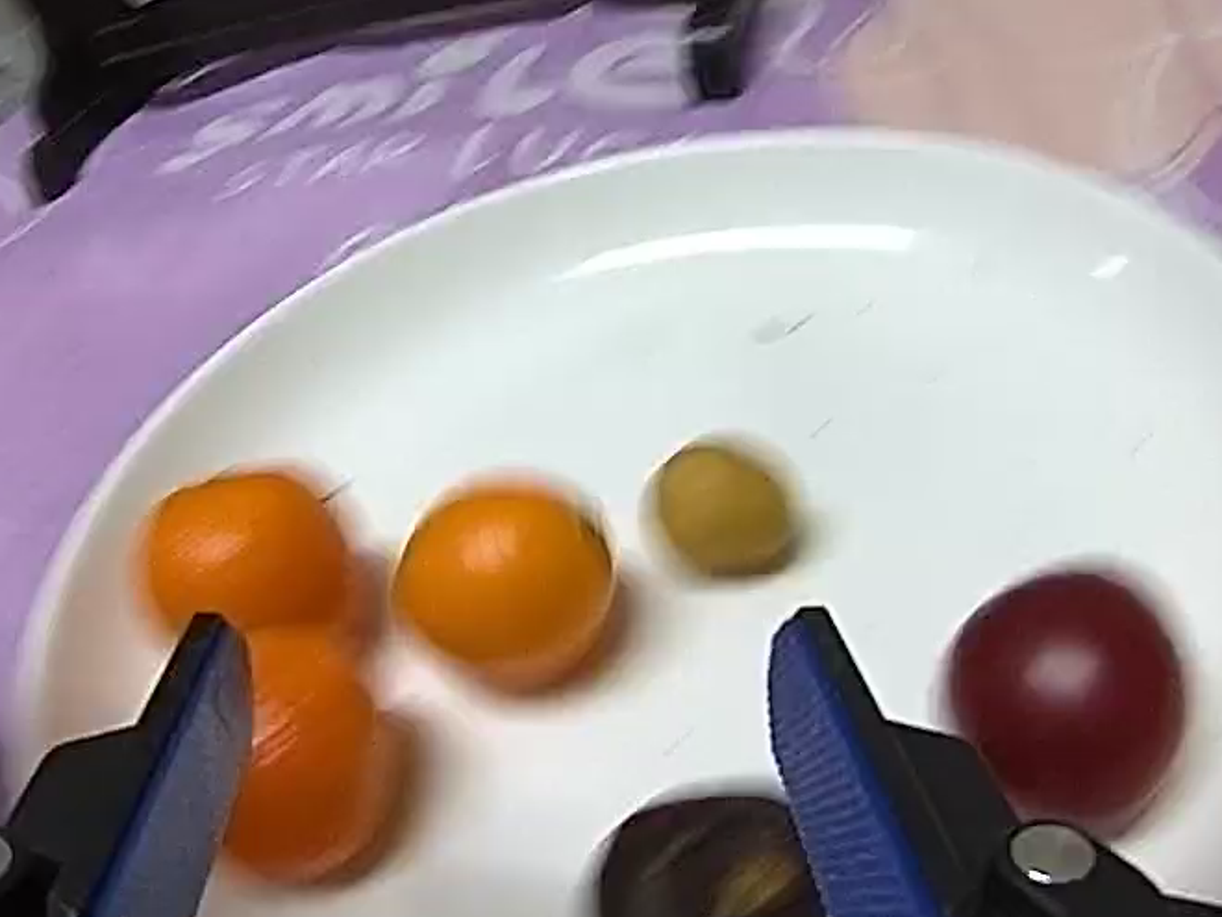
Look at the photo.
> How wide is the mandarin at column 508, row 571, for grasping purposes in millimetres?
37 millimeters.
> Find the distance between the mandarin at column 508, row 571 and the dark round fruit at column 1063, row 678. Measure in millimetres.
91 millimeters.
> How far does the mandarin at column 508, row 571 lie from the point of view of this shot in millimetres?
188 millimeters.
